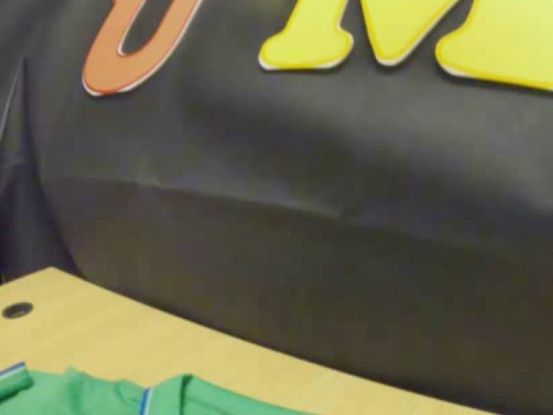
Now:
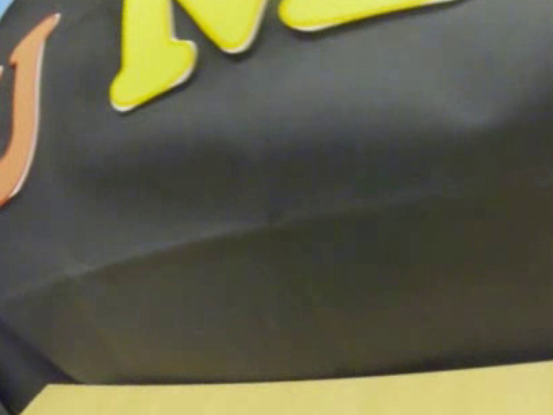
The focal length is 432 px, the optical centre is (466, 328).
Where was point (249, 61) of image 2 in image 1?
[392, 76]
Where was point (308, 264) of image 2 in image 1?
[359, 265]
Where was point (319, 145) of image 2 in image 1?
[419, 173]
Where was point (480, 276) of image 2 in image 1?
[494, 326]
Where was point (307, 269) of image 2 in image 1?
[356, 268]
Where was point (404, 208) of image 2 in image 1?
[461, 250]
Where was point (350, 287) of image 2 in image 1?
[384, 297]
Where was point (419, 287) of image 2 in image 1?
[441, 317]
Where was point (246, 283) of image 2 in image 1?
[297, 259]
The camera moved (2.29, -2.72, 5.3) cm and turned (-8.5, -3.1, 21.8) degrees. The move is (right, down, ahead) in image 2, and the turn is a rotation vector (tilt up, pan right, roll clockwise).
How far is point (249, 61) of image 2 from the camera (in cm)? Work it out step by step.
In image 1: (392, 76)
Lens distortion: too large to triangulate
Estimated depth ≈ 25.1 cm
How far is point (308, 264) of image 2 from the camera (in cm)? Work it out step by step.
In image 1: (359, 265)
Lens distortion: too large to triangulate
Estimated depth ≈ 35.8 cm
